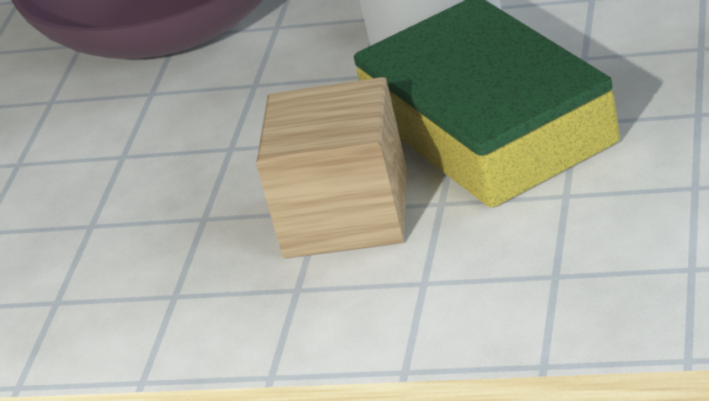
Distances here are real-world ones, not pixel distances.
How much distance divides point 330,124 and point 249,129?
4.55 inches

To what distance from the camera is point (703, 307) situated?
0.719 meters

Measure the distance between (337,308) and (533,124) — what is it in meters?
0.114

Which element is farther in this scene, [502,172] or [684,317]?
[502,172]

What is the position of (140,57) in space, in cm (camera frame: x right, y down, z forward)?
(-10.8, -7.2, 94.1)

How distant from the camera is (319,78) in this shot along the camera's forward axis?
91.4cm

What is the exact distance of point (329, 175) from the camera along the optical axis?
0.771 m

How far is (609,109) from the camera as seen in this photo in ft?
2.640

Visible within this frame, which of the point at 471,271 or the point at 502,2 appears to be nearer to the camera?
the point at 471,271

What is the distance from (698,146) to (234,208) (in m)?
0.206

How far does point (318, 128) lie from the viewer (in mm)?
779

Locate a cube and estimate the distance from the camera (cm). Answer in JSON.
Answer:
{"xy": [333, 168], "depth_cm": 76.9}

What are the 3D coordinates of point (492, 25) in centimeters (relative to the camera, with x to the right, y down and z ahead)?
(6.3, -8.0, 85.4)

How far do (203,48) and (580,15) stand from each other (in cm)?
19.4

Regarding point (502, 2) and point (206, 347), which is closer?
point (206, 347)

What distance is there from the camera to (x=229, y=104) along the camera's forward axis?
0.911 metres

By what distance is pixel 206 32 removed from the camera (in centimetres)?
92.9

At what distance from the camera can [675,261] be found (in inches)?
29.30
